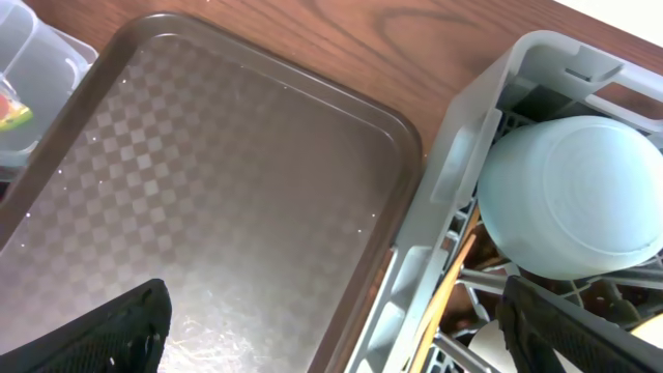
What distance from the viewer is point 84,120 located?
0.985 ft

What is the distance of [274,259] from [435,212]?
142 mm

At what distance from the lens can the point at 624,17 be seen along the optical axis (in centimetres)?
33.1

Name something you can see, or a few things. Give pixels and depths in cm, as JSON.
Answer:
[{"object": "light-blue bowl", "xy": [575, 197], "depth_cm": 20.6}]

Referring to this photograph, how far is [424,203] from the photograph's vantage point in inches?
9.99

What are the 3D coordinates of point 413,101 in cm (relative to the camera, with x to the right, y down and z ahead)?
(8.1, -7.9, 31.8)

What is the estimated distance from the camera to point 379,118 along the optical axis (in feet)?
1.01

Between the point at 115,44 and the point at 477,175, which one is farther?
the point at 115,44

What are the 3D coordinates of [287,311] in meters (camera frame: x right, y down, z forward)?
(-0.034, 0.105, 0.279)

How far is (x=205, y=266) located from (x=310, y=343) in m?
0.11

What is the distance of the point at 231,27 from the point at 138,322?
1.024 ft

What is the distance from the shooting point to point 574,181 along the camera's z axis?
0.21 m

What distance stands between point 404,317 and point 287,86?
0.22m

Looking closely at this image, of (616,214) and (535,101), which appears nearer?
(616,214)

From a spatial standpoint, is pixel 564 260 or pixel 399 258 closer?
pixel 564 260

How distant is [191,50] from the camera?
319 mm

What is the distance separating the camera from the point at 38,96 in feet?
0.94

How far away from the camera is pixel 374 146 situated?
0.30 metres
